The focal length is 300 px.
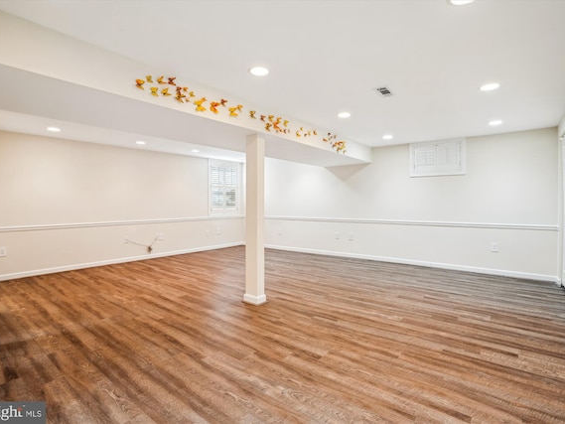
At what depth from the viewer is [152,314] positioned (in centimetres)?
340

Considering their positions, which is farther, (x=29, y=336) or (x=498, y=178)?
(x=498, y=178)

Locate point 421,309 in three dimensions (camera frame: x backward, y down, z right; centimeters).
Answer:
(-341, 114, 163)

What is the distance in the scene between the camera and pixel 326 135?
189 inches

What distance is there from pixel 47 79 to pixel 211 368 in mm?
2370

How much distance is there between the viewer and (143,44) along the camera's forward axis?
2224mm

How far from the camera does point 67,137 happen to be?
17.4 feet

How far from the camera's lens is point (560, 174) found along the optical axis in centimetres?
427

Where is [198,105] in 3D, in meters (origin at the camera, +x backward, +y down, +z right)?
(-2.91, -1.02, -0.81)

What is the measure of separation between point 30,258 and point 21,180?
1.30 meters

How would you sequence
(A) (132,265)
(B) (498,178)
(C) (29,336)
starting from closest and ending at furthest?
(C) (29,336), (B) (498,178), (A) (132,265)

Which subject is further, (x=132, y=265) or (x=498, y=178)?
(x=132, y=265)

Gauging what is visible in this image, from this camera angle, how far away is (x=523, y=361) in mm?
2259

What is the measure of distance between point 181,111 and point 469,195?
4898 millimetres

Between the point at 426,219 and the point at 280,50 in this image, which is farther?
the point at 426,219

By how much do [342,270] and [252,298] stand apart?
7.28 feet

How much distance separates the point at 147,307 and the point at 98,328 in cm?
62

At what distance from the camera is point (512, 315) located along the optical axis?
3187mm

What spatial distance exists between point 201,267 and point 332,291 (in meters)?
2.72

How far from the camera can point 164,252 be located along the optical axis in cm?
684

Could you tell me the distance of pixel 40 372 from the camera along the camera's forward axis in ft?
7.41

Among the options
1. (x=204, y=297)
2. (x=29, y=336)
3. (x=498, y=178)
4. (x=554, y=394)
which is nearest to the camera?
(x=554, y=394)

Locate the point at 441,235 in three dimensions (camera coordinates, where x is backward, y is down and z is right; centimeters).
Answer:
(-543, 44, 297)
